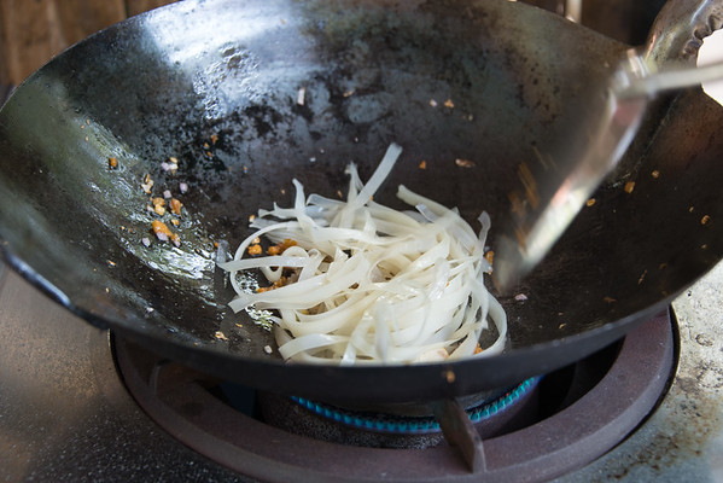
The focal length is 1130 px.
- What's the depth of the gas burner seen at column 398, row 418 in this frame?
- Approximately 22.7 inches
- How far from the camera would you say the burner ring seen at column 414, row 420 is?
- Approximately 22.6 inches
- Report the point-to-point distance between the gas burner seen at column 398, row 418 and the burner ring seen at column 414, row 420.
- Approximately 0.3 inches
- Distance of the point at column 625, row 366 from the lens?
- Approximately 22.2 inches
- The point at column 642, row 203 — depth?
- Approximately 24.5 inches
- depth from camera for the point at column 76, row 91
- Approximately 24.4 inches
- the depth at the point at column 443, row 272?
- Approximately 24.5 inches
